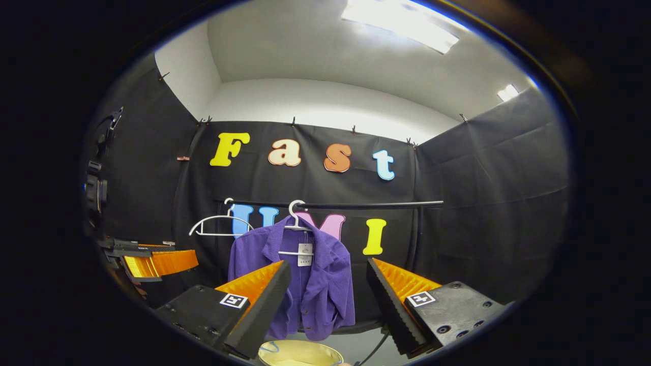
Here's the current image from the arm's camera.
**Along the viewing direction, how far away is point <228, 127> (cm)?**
103.9 centimeters

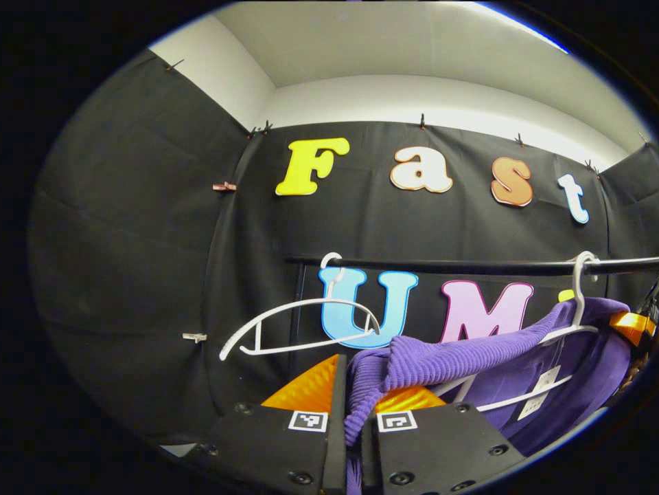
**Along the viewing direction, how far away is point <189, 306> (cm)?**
76.8 centimeters

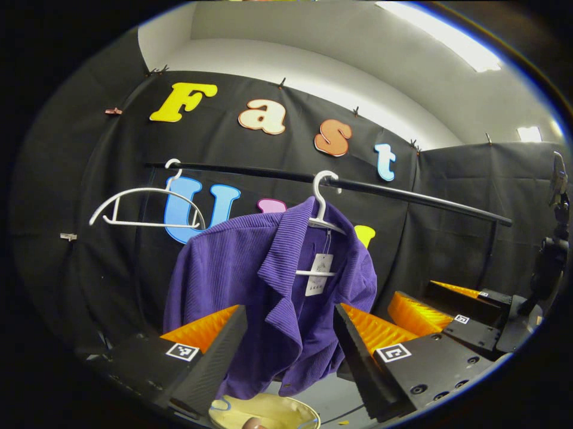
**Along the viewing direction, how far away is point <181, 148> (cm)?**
71.9 centimeters

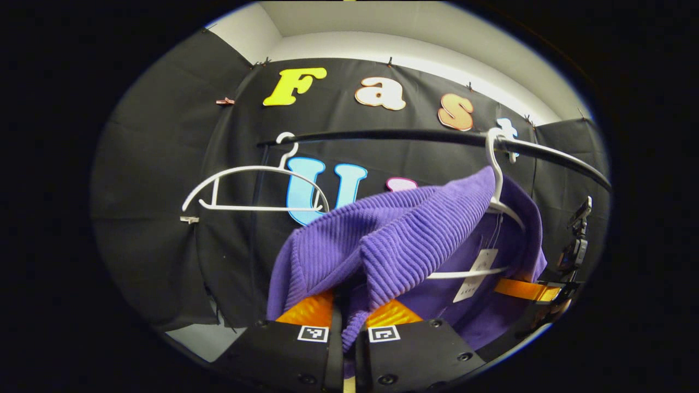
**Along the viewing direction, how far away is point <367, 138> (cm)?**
23.4 centimeters

